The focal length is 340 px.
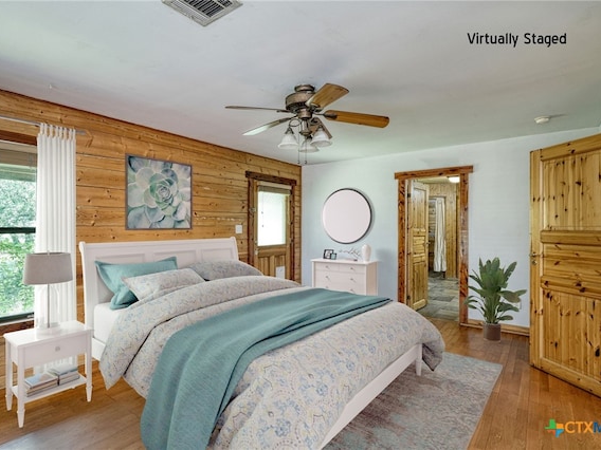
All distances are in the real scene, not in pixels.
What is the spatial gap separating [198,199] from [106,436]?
9.01ft

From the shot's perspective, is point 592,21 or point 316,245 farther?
point 316,245

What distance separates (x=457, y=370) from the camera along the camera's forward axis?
3.14 metres

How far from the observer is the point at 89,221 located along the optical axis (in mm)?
3287

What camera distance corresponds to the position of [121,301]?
288 centimetres

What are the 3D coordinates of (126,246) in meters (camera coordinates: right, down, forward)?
(-1.76, 0.22, 3.44)

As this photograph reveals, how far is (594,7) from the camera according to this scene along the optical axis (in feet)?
5.70

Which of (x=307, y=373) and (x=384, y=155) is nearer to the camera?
(x=307, y=373)

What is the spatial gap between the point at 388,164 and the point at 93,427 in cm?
461

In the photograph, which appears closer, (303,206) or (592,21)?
(592,21)

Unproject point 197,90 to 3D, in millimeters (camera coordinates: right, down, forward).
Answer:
(-837, -1093, 2764)

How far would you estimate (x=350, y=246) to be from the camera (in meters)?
5.59

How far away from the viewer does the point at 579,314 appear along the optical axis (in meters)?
2.88

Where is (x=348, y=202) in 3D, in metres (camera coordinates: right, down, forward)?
(0.78, -0.37, 5.59)

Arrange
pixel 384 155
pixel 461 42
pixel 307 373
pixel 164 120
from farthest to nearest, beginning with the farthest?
pixel 384 155 → pixel 164 120 → pixel 461 42 → pixel 307 373

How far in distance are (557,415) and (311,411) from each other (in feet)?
6.55

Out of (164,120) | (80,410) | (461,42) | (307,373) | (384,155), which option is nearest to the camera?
(307,373)

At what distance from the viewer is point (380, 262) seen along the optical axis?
5.29 meters

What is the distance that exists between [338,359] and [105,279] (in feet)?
7.72

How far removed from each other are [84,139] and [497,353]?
184 inches

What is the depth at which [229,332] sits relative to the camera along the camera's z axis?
82.4 inches

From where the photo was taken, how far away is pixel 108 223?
3439mm

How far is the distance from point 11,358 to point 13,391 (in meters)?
0.23
